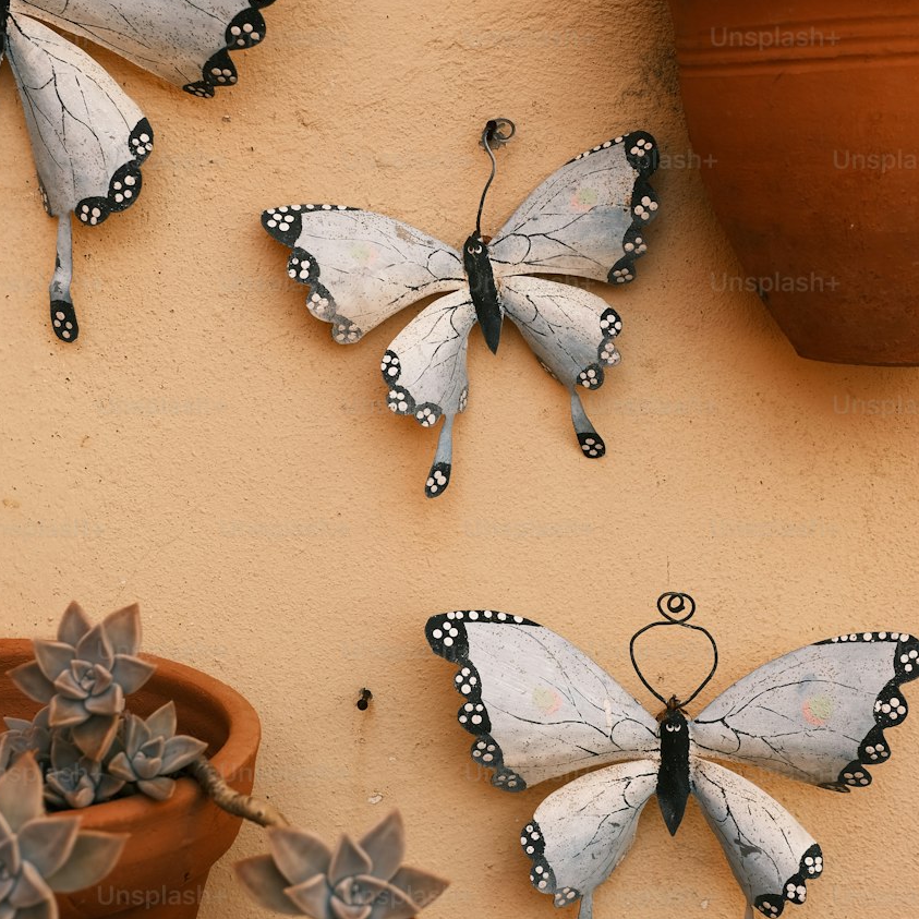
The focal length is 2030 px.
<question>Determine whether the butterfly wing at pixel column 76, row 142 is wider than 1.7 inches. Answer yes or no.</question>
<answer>Yes</answer>
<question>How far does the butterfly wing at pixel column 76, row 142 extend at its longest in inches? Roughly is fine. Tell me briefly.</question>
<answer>Approximately 6 inches.</answer>
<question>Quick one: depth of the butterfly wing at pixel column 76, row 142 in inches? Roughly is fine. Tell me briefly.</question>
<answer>Close to 42 inches.</answer>
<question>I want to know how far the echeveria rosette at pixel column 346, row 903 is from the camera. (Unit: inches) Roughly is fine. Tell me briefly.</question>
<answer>Estimated at 33 inches.</answer>
